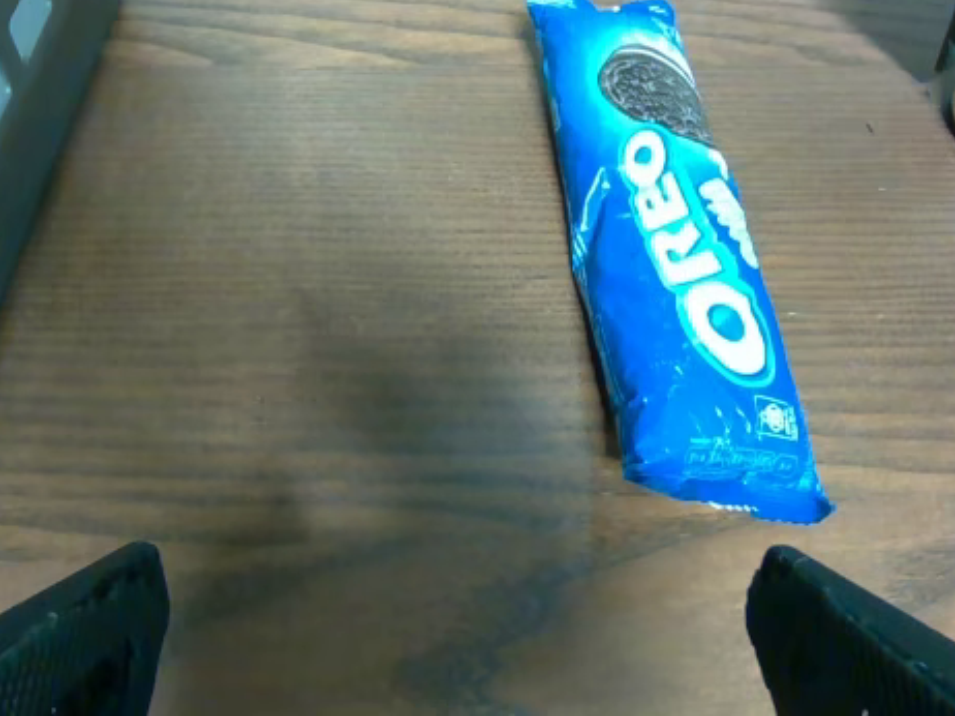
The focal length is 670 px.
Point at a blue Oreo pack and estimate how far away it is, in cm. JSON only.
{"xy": [666, 270], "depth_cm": 19.2}
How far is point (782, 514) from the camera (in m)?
0.173
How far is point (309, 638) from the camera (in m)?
0.165
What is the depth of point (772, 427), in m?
0.172
